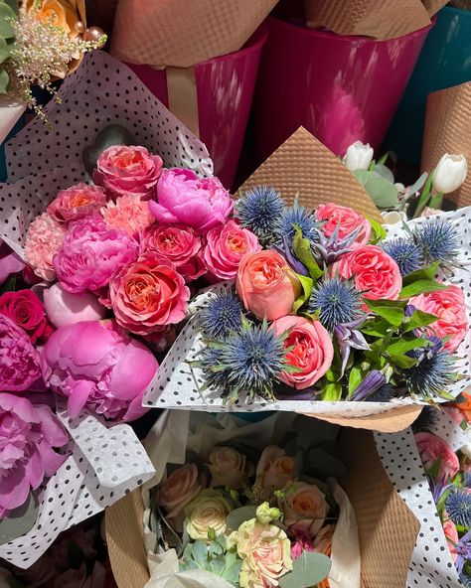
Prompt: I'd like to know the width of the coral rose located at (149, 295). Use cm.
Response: approximately 6.9 cm

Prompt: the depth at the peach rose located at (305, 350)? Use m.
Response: approximately 0.814 m

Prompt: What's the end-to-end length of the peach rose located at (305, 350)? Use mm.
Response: approximately 62 mm

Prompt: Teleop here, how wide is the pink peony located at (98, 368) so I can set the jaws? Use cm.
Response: approximately 9.8 cm

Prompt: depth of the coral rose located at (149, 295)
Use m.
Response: approximately 0.814 m

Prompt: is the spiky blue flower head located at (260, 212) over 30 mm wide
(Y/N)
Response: Y

